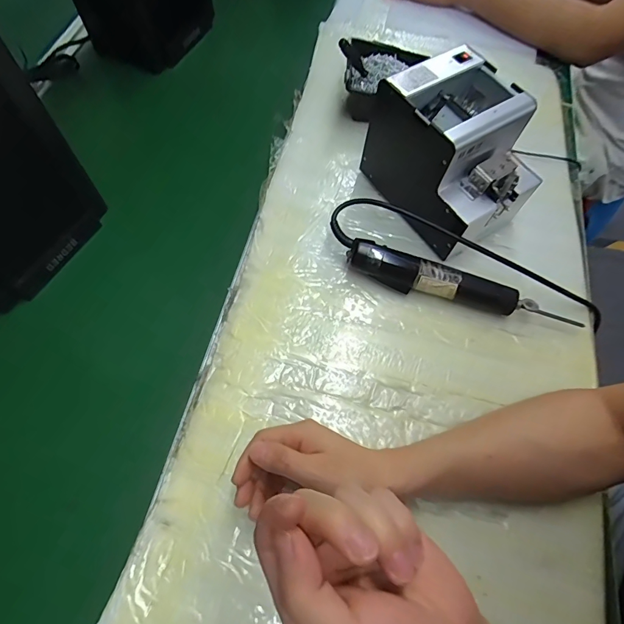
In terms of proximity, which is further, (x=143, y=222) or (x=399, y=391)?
(x=143, y=222)

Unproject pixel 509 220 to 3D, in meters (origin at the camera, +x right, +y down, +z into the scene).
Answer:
(0.269, -0.124, 0.539)

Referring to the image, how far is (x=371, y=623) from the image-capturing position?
0.169 meters

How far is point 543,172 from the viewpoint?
59.3cm

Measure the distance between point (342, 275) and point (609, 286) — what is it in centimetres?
138.9

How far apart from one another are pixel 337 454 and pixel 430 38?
0.760 metres

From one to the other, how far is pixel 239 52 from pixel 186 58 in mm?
104

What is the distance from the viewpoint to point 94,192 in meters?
0.515

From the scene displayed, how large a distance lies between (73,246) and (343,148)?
0.397m

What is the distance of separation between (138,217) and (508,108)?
733 millimetres

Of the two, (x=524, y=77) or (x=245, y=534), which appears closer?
(x=245, y=534)

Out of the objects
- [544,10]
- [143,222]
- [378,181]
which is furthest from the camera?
[143,222]

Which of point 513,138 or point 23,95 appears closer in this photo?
point 23,95

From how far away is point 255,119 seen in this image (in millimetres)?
827

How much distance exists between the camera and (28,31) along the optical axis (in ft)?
3.408

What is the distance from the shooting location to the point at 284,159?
0.562 meters

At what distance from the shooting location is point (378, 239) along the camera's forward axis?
52.3 cm

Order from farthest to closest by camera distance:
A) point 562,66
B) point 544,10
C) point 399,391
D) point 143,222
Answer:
point 143,222, point 562,66, point 544,10, point 399,391

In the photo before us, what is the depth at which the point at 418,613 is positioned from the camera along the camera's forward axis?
182 millimetres

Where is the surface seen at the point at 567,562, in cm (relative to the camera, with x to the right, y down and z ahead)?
(23.6, 23.2, 36.6)

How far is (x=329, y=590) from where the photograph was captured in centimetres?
17.4

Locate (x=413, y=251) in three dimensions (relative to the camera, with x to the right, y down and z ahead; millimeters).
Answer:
(133, -78, 517)

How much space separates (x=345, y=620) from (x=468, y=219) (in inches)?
15.61
